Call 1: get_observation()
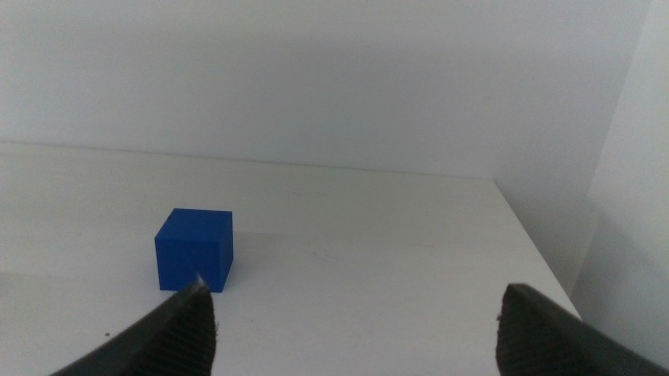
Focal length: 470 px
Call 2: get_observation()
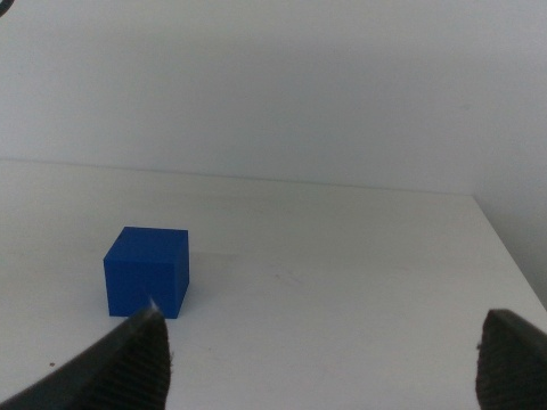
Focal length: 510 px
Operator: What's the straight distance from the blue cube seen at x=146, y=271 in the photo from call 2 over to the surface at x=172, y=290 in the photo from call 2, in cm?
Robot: 2.4 centimeters
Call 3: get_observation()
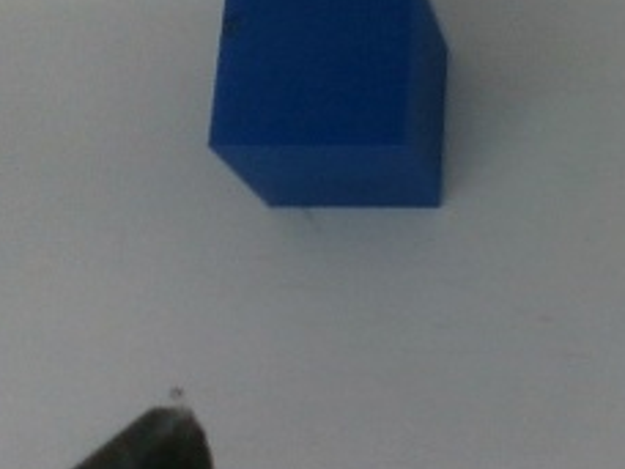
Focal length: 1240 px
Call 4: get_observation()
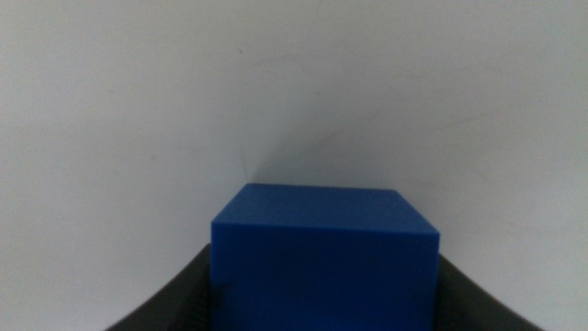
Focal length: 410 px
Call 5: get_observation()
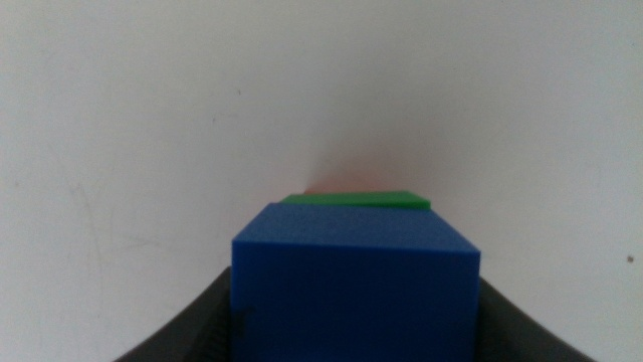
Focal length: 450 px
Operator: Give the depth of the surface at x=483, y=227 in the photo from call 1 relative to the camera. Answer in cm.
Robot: 53.1 centimeters
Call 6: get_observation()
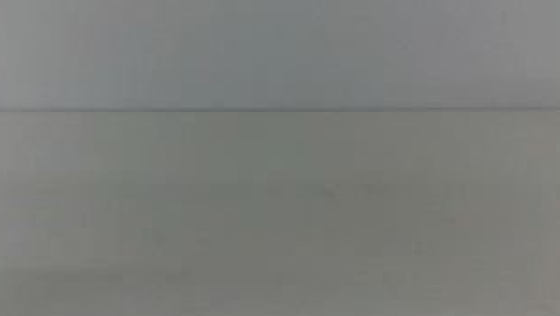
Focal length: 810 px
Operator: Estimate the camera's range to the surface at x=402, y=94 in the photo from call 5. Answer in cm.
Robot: 23.9 centimeters
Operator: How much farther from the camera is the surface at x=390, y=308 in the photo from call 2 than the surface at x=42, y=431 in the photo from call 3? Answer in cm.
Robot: 7.1 centimeters
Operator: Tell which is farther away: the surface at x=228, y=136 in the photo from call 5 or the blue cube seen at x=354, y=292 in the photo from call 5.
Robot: The surface at x=228, y=136 in the photo from call 5
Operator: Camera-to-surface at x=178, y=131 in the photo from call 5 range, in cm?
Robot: 24.1 centimeters
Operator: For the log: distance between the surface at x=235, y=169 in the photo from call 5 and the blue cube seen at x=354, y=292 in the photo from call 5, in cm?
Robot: 15.6 centimeters
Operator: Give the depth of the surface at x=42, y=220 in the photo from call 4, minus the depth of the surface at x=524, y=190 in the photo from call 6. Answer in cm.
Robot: -45.4 centimeters
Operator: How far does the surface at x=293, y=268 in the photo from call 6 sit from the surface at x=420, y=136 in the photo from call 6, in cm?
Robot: 16.1 centimeters
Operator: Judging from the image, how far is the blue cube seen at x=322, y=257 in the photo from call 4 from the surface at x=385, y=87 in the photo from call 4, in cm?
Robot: 7.0 centimeters
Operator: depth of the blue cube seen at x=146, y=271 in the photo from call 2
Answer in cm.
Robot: 37.4 centimeters
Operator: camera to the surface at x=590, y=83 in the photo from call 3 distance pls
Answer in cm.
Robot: 34.2 centimeters
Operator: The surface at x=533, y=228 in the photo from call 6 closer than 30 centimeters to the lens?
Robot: No
